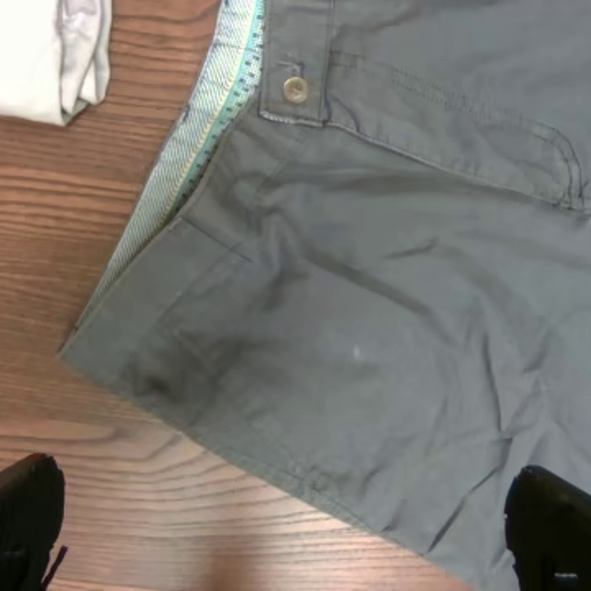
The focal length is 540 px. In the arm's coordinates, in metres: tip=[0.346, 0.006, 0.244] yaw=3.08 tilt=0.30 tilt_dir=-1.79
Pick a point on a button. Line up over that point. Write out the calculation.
Button: at (296, 87)
Going straight down, the gripper lands at: (268, 285)
Offset right in the image ≈ 0.017 m
Offset up in the image ≈ 0.122 m
Image right, in the arm's axes = (cos(yaw), sin(yaw)) = (cos(3.08), sin(3.08)) = (-0.998, 0.062)
Image up, in the arm's axes = (-sin(yaw), cos(yaw)) = (-0.062, -0.998)
Move = offset right · image right + offset up · image up = 0.017 · (-0.998, 0.062) + 0.122 · (-0.062, -0.998) = (-0.025, -0.121) m
Target = tip + move = (0.346, 0.006) + (-0.025, -0.121) = (0.321, -0.115) m
Distance to move = √((-0.025)² + (-0.121)²) = 0.124 m
Already lined up (within 0.02 m)? 0.124 ≥ 0.02, so no
